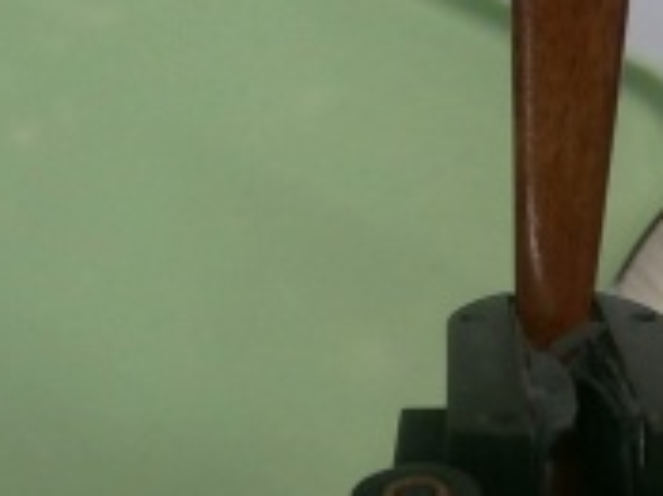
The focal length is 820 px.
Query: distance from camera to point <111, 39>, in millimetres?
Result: About 296 millimetres.
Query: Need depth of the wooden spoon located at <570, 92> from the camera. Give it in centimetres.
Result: About 8.0 centimetres.
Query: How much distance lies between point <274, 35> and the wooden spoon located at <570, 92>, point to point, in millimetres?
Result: About 210 millimetres.
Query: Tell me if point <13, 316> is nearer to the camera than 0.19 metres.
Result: Nope.
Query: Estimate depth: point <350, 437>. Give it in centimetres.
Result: About 23.5 centimetres.
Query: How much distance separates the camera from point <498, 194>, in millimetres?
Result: About 244 millimetres.
